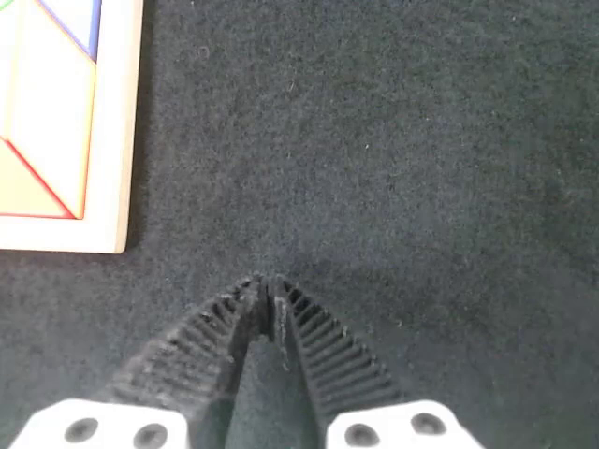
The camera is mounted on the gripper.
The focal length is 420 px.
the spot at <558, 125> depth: 14.0 centimetres.
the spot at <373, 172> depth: 13.8 centimetres.
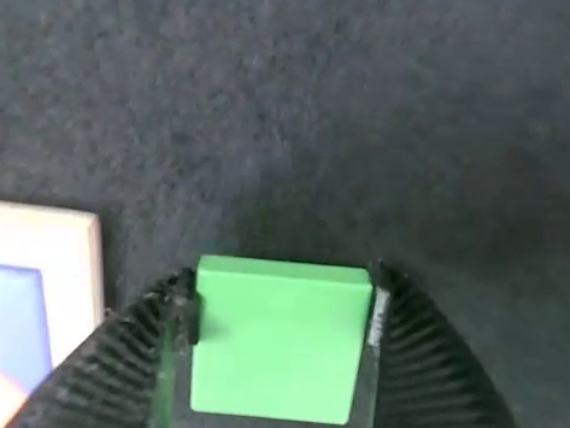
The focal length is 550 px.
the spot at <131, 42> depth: 11.3 centimetres.
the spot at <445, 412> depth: 8.9 centimetres.
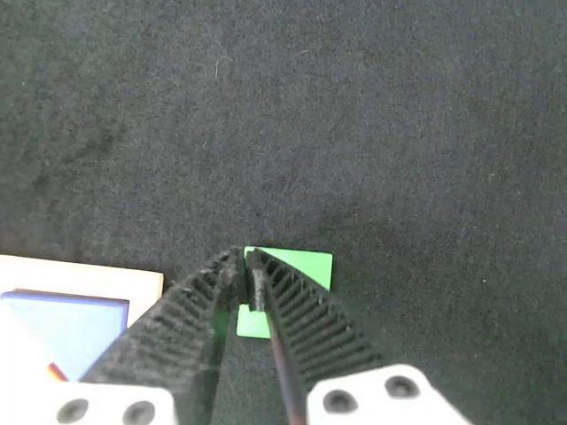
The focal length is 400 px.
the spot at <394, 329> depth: 17.3 centimetres.
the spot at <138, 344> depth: 8.9 centimetres.
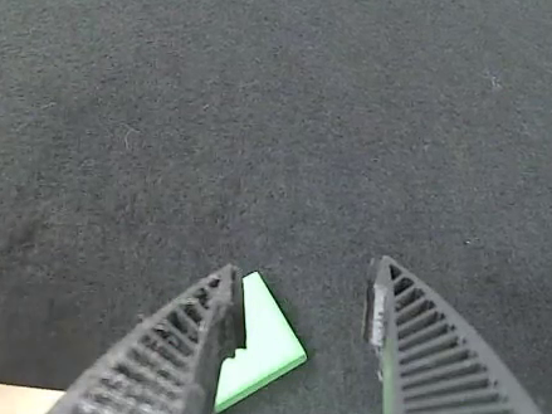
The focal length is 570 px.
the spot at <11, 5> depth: 29.7 centimetres.
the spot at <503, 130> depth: 24.0 centimetres.
